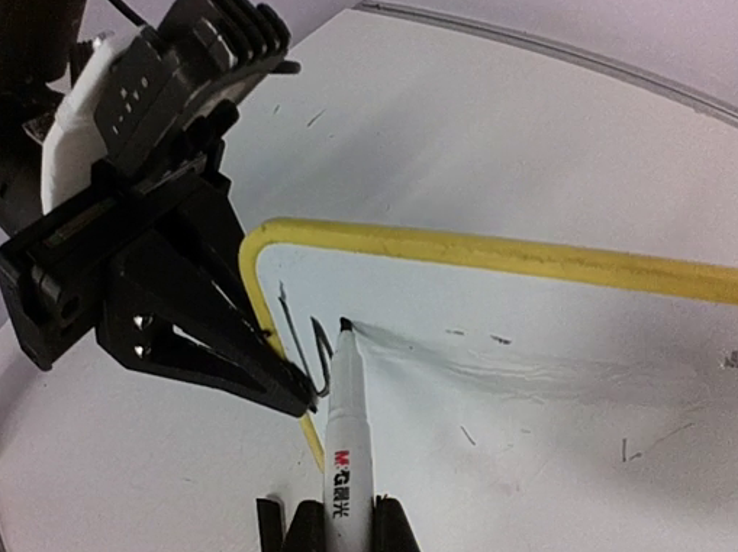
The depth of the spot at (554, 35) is 47.5 cm.
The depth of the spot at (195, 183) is 17.2 cm.
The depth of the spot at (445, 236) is 10.9 cm.
